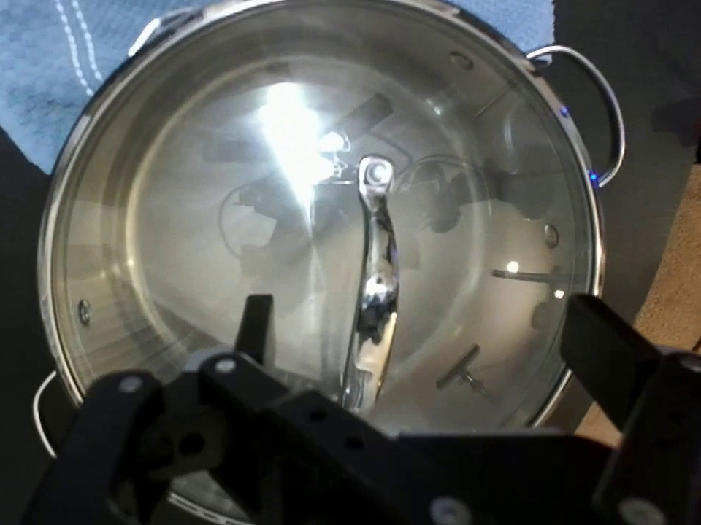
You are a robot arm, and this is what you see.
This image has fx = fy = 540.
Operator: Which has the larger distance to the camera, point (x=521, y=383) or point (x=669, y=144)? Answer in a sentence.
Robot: Point (x=669, y=144) is deeper.
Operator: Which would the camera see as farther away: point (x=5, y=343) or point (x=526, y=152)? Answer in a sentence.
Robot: Point (x=5, y=343) is more distant.
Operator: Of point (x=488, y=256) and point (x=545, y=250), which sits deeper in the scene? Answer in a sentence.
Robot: It would be point (x=488, y=256).
